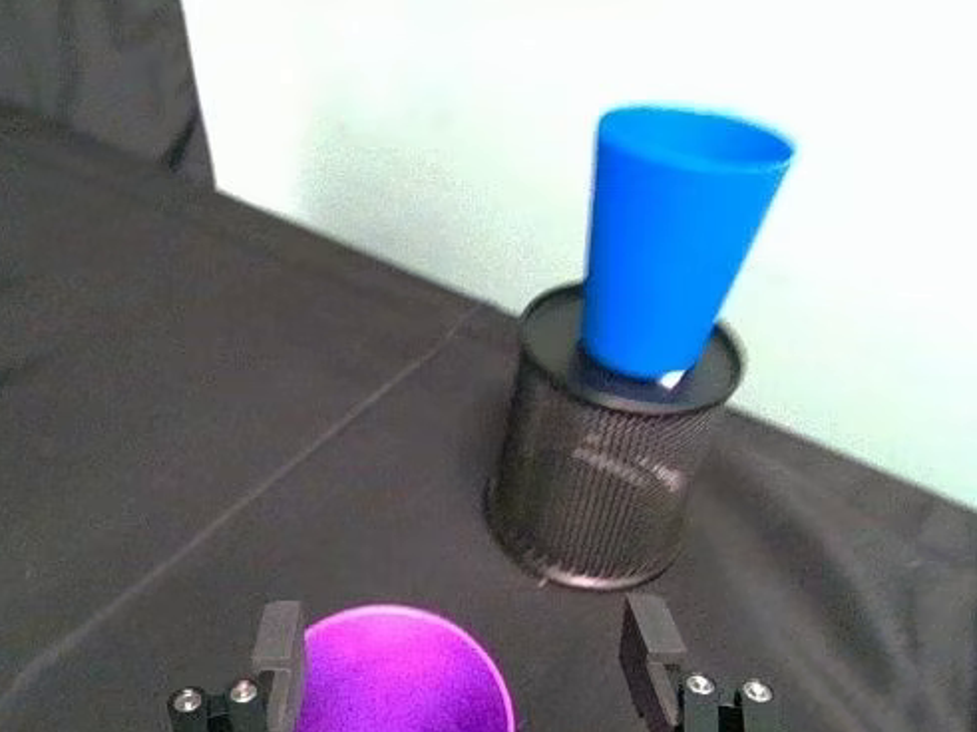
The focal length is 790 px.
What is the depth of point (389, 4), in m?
0.77
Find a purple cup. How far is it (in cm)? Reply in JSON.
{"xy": [404, 703], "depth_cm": 22.9}
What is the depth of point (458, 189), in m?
0.82
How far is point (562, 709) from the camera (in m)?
0.28
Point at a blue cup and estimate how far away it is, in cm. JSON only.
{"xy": [683, 180], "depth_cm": 23.1}
